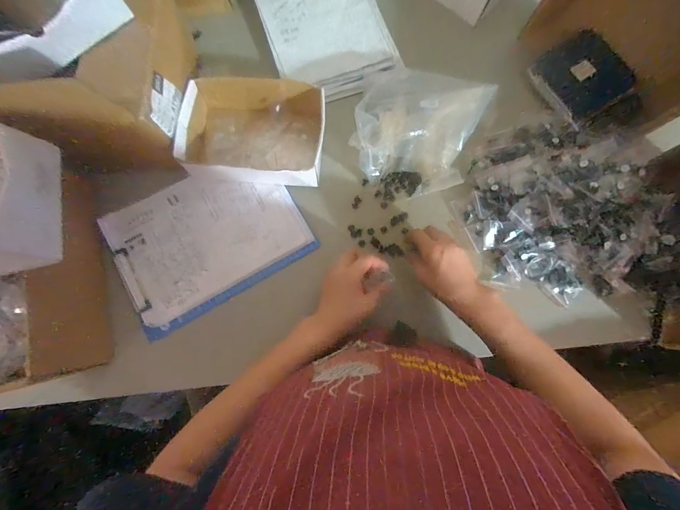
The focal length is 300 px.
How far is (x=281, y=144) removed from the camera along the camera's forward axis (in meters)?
0.53

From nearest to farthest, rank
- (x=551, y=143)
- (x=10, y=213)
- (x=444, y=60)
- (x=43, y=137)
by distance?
1. (x=10, y=213)
2. (x=43, y=137)
3. (x=551, y=143)
4. (x=444, y=60)

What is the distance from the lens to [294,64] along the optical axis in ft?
1.83

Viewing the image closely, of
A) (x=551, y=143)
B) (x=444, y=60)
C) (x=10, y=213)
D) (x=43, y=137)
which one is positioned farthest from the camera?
(x=444, y=60)

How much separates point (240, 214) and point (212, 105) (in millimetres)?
213

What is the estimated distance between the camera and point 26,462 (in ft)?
1.38

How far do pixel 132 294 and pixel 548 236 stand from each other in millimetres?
677

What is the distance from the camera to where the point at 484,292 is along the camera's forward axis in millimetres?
396

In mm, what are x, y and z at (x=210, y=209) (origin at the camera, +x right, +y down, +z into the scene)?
(-226, -79, 514)

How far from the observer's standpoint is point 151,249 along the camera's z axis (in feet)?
1.61

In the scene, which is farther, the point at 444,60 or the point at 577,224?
the point at 444,60

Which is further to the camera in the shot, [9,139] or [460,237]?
[460,237]

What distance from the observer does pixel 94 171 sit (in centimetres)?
46.8

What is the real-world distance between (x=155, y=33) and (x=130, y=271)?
0.36m

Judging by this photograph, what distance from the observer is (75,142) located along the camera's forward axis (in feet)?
1.45

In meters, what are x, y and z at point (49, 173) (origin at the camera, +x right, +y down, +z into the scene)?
(-0.353, -0.099, 0.358)

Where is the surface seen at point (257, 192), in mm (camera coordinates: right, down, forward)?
(-144, -109, 517)

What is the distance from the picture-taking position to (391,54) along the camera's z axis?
1.890 ft

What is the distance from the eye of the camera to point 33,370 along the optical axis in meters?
0.36

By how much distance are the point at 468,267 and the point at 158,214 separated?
1.674ft

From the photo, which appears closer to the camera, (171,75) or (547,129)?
(171,75)

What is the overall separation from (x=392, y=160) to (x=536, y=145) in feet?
0.90

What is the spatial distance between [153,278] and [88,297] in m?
0.09
